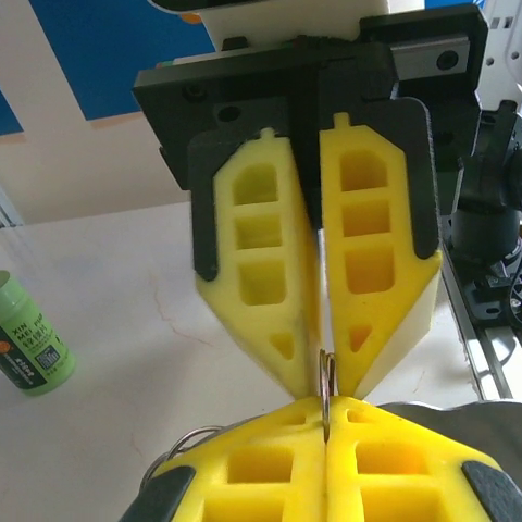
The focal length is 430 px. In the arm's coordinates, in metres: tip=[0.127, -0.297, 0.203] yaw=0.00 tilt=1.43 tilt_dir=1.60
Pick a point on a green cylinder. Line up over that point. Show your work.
Green cylinder: at (12, 331)
Where the gripper would land: (328, 419)
Offset right in the image ≈ -0.280 m
Offset up in the image ≈ 0.194 m
Image right, in the arm's axes = (cos(yaw), sin(yaw)) = (cos(0.00), sin(0.00)) = (1.000, 0.000)
Image up, in the arm's axes = (-sin(yaw), cos(yaw)) = (0.000, 1.000)
Move = offset right * image right + offset up * image up = -0.280 * (1.000, 0.000) + 0.194 * (0.000, 1.000) = (-0.280, 0.194) m
Goal = tip + move = (0.127, -0.297) + (-0.280, 0.194) = (-0.153, -0.103) m
Distance to move = sqrt((-0.280)^2 + 0.194^2) = 0.341 m
Lined up before moving (within 0.02 m)? 0.341 >= 0.02, so no
